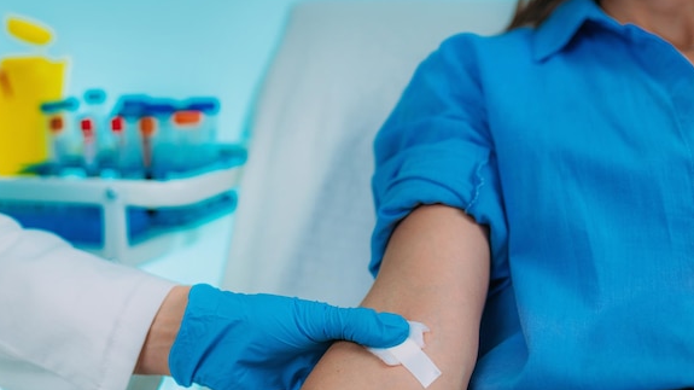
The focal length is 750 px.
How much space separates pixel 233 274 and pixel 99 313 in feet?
1.33

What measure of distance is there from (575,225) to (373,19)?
695 millimetres

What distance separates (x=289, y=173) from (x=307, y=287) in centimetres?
22

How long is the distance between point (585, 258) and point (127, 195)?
2.57 ft

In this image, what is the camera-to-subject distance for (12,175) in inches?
56.6

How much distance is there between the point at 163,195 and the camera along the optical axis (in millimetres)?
1285

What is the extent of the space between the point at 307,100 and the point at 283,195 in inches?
7.0

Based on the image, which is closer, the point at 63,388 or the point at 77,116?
the point at 63,388

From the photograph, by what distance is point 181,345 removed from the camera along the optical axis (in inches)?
31.6

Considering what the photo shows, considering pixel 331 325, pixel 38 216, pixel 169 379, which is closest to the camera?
pixel 331 325

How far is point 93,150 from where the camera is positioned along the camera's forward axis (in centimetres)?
139

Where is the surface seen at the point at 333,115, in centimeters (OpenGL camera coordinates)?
(-2, 14, -129)

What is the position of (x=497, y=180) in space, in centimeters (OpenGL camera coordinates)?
(18, 2, -91)

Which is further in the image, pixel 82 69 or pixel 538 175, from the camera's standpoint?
pixel 82 69

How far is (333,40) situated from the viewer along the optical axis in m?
1.37

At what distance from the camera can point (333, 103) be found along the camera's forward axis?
130 cm

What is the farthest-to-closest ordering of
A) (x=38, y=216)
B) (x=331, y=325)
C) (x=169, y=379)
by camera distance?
1. (x=169, y=379)
2. (x=38, y=216)
3. (x=331, y=325)

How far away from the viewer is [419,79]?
1027 millimetres

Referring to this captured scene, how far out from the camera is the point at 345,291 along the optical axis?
3.78 feet

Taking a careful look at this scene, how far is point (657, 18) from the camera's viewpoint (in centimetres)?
107

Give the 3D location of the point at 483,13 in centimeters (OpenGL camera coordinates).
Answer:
(24, 32, -135)

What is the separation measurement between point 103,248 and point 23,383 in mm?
453

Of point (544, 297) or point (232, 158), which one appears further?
point (232, 158)
